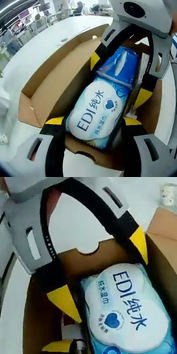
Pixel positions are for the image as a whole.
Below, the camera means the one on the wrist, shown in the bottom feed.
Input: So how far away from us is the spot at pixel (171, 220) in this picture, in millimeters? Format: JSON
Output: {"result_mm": 157}
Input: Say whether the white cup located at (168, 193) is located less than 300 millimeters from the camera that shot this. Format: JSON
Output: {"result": false}
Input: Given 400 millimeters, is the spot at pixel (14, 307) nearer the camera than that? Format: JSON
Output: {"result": true}
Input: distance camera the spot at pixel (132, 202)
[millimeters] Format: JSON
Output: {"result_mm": 469}
